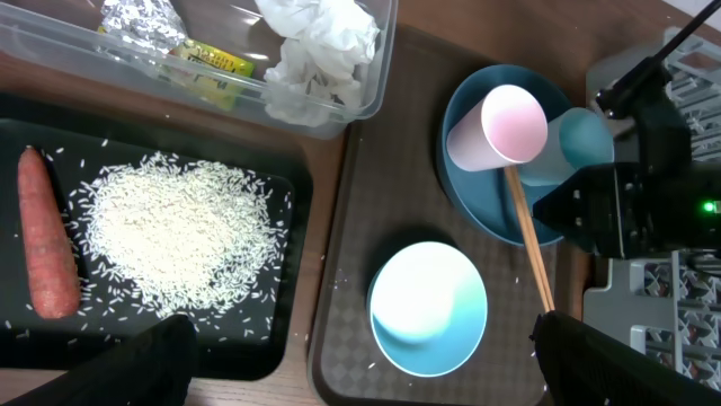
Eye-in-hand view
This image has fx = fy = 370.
Q1. Which one, the black tray at (286, 281) or the dark blue plate at (479, 202), is farther from the gripper's fingertips?
A1. The dark blue plate.

Q2. In this photo, would you say the brown serving tray at (393, 134) is down or up from the black tray at (286, 281)?
A2. Up.

Q3. Can you tell if the brown serving tray at (393, 134) is to the left of your hand? Reply YES or NO.
A3. NO.

Q4. Would 40 cm of travel straight ahead put the fingertips further forward than the brown serving tray at (393, 134)? Reply YES or NO.
A4. YES.

